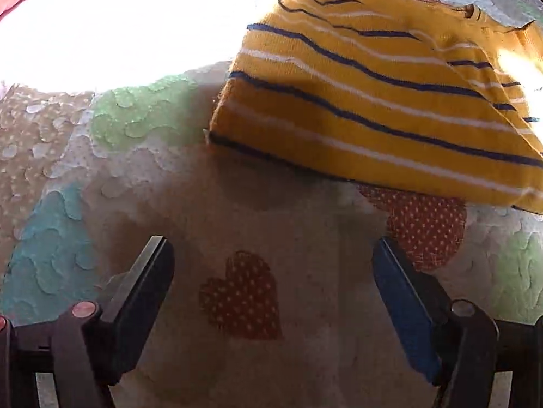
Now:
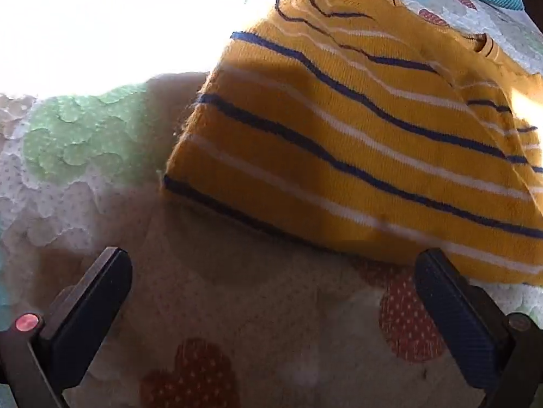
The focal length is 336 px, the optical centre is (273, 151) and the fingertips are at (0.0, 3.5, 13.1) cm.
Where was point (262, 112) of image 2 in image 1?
[277, 80]
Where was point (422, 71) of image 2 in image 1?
[405, 38]
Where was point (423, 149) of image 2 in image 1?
[411, 98]
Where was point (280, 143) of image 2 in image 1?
[293, 100]
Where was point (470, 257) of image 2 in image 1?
[461, 181]
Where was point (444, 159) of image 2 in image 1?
[430, 104]
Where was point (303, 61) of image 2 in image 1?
[304, 40]
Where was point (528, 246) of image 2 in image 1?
[513, 169]
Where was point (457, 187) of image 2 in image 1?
[445, 126]
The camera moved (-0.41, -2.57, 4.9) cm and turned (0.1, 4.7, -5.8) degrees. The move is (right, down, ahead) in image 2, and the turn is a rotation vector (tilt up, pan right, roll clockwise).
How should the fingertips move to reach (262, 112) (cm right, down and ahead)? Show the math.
In image 1: (277, 80)
Lens distortion: small
Corrected for the turn = (277, 80) rotated by (-0.1, -4.7, 5.8) degrees = (257, 80)
Disparity in y = 80 − 112 = -32 px
Pixels from centre = 80 − 151 = -71 px
Depth = (focal length × move down − pixels from centre × move ahead) / disparity = (336 × (-2.57) − (-71) × 4.9) / (-32) = (-863.52 − (-347.9)) / (-32) = -515.62 / (-32) = 16.1 cm
Right of the camera = (x − centre x) × depth / focal length = (262 − 273) × 16.1 / 336 = -0.5 cm
Down from the camera = (y − centre y) × depth / focal length = (112 − 151) × 16.1 / 336 = -1.9 cm
Offset = (right, down, depth) − fingertips = (-0.5, -1.9, 16.1) − (0.0, 3.5, 13.1) = (-0.5, -5.4, 3.0) cm
Between the fingers? no
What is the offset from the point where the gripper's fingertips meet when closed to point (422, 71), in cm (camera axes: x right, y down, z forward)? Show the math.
In image 1: (405, 38)
Lens distortion: noticeable, but triangulation still works here
Corrected for the turn = (405, 38) rotated by (-0.1, -4.7, 5.8) degrees = (384, 54)
Disparity in x = 384 − 422 = -38 px
Pixels from centre = 384 − 273 = 111 px
Depth = (focal length × move right − pixels from centre × move ahead) / disparity = (336 × (-0.41) − 111 × 4.9) / (-38) = (-137.76 − 543.9) / (-38) = -681.66 / (-38) = 17.9 cm
Right of the camera ≈ 8.7 cm
Down from the camera ≈ -4.7 cm
Offset = (right, down, depth) − fingertips = (8.7, -4.7, 17.9) − (0.0, 3.5, 13.1) = (8.7, -8.2, 4.8) cm
Between the fingers? no
